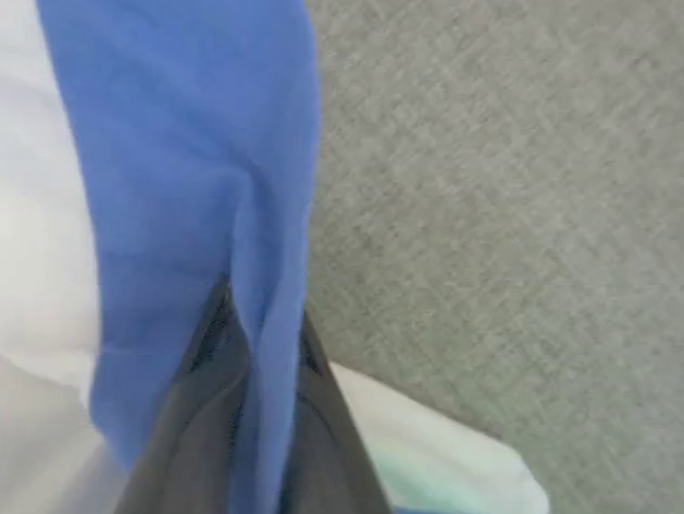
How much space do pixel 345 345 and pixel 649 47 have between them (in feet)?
0.262

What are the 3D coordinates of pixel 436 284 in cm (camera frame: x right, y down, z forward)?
(1.6, 0.5, 10.0)

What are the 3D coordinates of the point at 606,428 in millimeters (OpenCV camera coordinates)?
(47, 31, 107)

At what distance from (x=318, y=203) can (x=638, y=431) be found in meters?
0.072

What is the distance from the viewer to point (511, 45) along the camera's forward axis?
103 mm

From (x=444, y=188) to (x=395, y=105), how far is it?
0.68 inches

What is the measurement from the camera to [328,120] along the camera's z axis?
96 mm

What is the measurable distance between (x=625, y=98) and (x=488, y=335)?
0.051 m

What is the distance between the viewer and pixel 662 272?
11.0 centimetres

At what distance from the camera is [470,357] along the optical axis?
10.1 centimetres

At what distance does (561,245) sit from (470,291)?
19 mm

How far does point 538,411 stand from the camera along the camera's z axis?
0.341 feet

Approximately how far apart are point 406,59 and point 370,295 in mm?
43

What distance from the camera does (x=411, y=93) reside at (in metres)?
0.099

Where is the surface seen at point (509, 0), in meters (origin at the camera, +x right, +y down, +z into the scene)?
(0.030, -0.047, 0.103)

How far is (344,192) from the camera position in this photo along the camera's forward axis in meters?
0.096

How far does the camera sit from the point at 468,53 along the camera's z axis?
0.101 meters

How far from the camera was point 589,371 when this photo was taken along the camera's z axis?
107 mm
